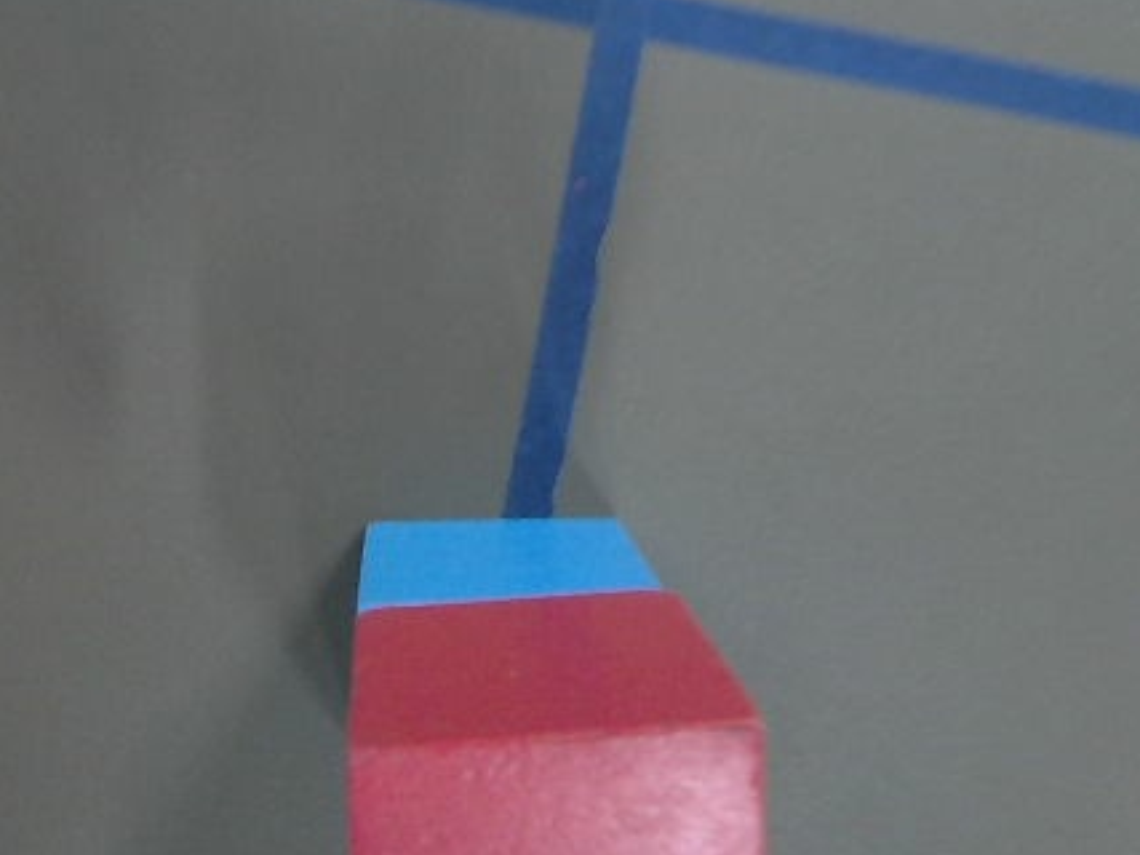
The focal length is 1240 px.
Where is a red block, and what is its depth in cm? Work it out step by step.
Pixel: (545, 736)
Edges: (351, 736), (762, 736)
Size in the image = 762 - 351 = 411 px
Actual size ~ 4.9 cm
Depth = focal length * actual size / size in the image = 1240 * 4.9 / 411 = 14.8 cm
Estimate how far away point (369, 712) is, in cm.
15.1
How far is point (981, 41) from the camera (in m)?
0.24
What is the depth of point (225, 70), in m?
0.23
